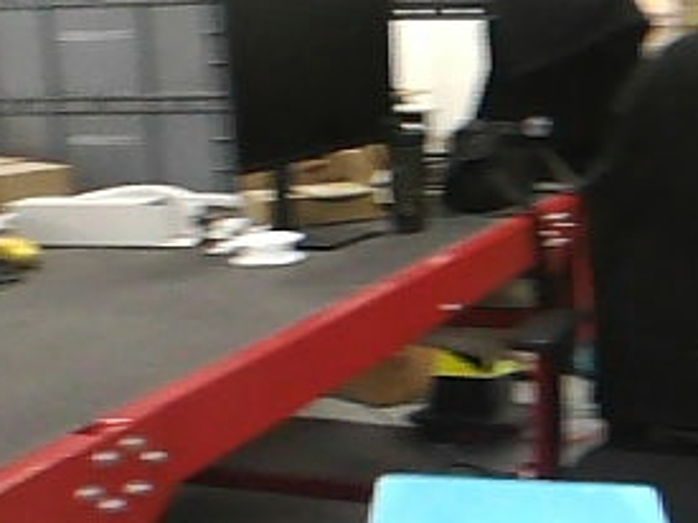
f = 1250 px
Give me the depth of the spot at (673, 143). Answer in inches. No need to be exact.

Estimated at 77 in.

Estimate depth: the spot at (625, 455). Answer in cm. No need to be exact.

203 cm, roughly.

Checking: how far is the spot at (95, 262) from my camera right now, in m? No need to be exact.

The spot at (95, 262) sits about 2.08 m away.

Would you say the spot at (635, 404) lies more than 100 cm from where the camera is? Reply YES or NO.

YES

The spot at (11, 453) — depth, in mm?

Looks like 1255 mm.

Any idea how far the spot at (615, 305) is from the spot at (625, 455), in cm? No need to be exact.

Straight line: 25 cm.

